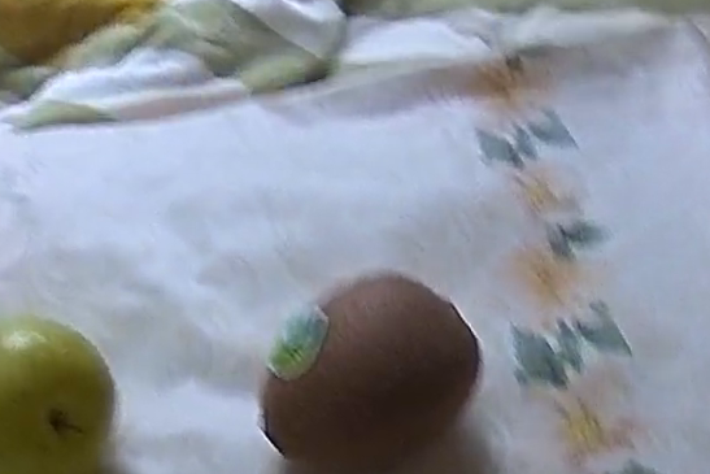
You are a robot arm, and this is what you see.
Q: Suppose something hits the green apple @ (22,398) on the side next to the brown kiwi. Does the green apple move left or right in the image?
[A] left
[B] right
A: [A]
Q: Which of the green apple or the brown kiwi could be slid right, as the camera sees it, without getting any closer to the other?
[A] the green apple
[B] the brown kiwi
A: [B]
